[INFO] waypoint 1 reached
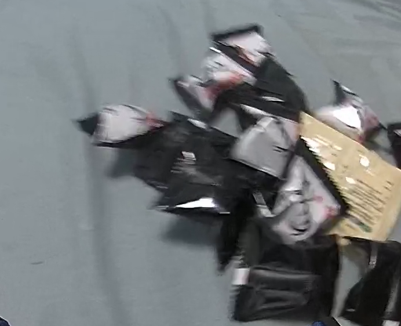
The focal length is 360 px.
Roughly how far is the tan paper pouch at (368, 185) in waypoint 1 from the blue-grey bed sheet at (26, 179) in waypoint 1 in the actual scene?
about 0.240 m

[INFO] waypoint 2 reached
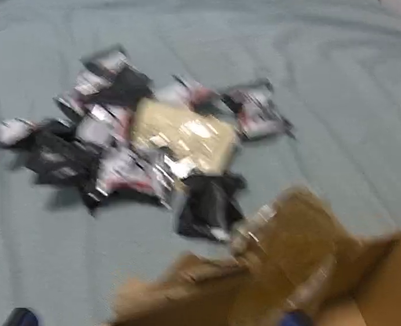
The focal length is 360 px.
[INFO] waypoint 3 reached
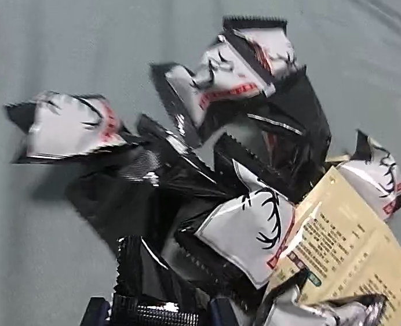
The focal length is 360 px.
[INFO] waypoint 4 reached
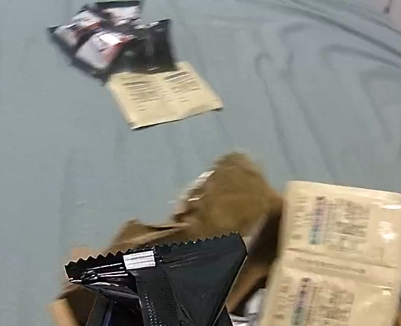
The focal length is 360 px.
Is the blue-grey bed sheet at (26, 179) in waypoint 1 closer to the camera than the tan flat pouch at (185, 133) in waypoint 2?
yes

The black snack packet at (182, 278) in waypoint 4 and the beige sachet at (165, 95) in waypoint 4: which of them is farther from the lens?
the beige sachet

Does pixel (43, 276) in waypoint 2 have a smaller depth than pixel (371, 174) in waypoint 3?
no

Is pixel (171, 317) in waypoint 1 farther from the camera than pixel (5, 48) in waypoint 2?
no

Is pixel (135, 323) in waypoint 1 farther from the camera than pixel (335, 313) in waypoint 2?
no

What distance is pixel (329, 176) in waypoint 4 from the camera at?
about 0.331 m

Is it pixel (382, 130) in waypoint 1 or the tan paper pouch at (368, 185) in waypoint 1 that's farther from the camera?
pixel (382, 130) in waypoint 1

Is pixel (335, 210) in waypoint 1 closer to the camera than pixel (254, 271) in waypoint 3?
no

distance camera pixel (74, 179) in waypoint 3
about 0.160 m

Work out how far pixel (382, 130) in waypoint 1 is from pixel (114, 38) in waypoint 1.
about 0.279 m

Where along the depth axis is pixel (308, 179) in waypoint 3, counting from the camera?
about 0.179 m

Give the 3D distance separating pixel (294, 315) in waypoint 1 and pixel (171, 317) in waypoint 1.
about 0.070 m

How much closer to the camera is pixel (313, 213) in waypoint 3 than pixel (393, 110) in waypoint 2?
0.221 m

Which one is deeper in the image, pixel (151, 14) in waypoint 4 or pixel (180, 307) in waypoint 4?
pixel (151, 14) in waypoint 4

